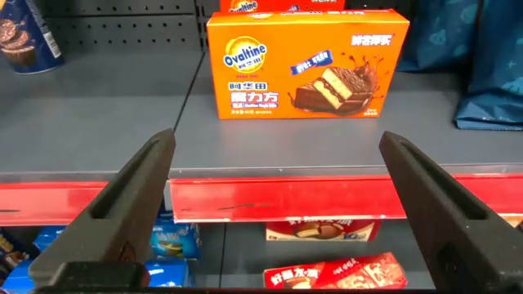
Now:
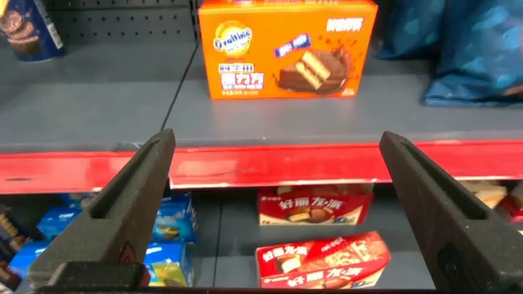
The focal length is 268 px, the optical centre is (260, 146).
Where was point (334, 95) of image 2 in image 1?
[356, 115]
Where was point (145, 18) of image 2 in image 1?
[148, 25]
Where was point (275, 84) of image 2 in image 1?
[291, 103]
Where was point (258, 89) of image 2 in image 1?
[272, 108]
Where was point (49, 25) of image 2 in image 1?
[46, 34]
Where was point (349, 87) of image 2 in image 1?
[372, 107]
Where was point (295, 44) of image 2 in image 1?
[314, 61]
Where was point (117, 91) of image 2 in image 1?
[117, 107]
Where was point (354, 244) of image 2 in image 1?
[368, 267]
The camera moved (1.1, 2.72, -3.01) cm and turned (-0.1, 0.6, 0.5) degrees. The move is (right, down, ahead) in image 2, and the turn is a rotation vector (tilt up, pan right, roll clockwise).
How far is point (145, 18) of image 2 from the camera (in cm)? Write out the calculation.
Same point in image 1: (148, 25)
Lens distortion: small
Without the rotation = (148, 25) rotated by (0.1, -0.6, -0.5) degrees = (144, 25)
Disparity in y = 25 − 18 = 7 px, too small to triangulate
Depth by eye ≈ 48.6 cm
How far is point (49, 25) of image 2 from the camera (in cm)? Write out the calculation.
Same point in image 1: (46, 34)
Lens distortion: small
Without the rotation = (46, 34) rotated by (0.1, -0.6, -0.5) degrees = (40, 34)
Disparity in x = 40 − 49 = -9 px, too small to triangulate
Depth by eye ≈ 41.0 cm
